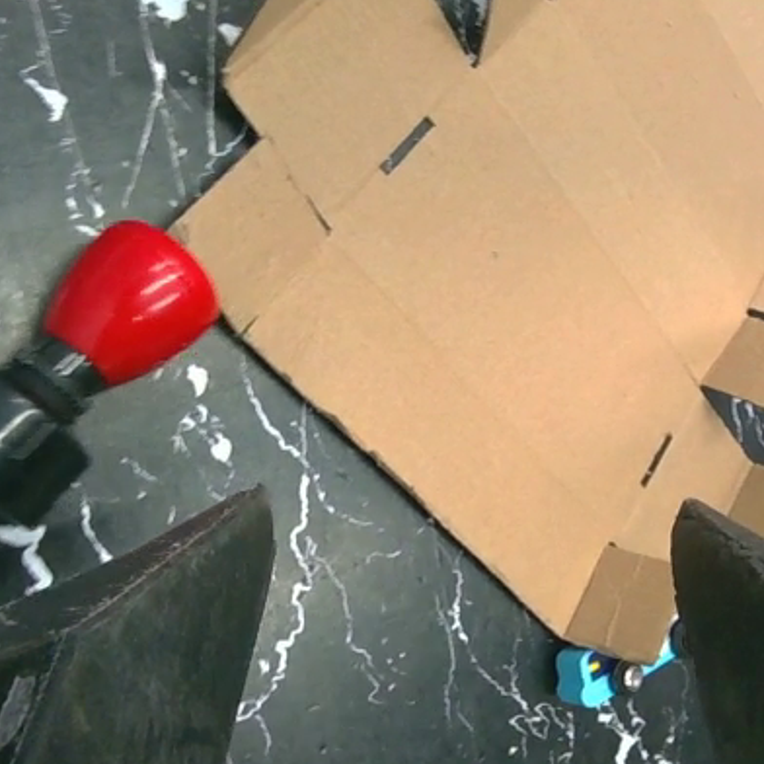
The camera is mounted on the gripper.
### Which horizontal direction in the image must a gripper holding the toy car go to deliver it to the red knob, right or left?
left

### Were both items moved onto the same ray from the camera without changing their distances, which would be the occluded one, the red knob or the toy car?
the toy car

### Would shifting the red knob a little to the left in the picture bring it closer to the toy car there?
no

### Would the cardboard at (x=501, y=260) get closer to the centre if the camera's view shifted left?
no

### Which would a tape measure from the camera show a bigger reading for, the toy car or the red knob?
the toy car

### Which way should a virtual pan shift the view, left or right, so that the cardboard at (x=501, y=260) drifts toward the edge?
left

